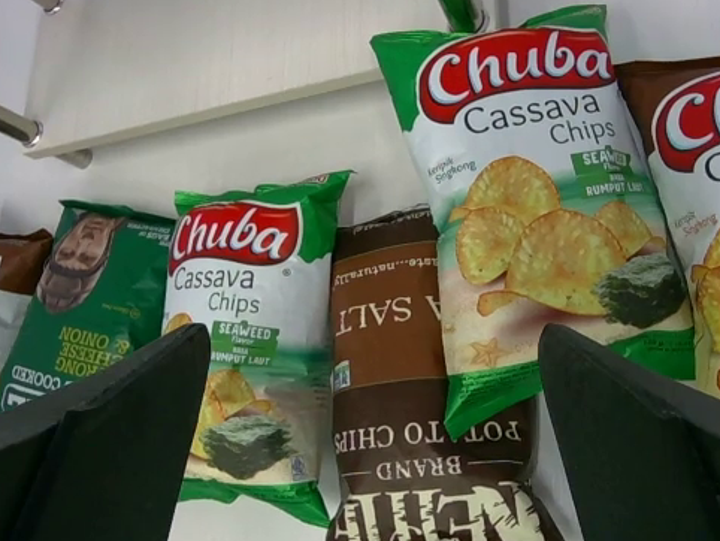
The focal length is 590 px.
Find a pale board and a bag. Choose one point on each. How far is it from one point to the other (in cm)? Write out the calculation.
Pale board: at (257, 12), depth ~ 51.4 cm
Bag: at (513, 117), depth ~ 36.4 cm
Difference in the image plane ~ 23.0 cm
Depth difference = 51.4 - 36.4 = 15.0 cm
Total distance = sqrt(difference in the image plane**2 + depth difference**2) = sqrt(23.0**2 + 15.0**2) = 27.5 cm
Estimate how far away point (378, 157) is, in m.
0.506
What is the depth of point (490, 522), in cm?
34.5
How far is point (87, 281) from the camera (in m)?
0.525
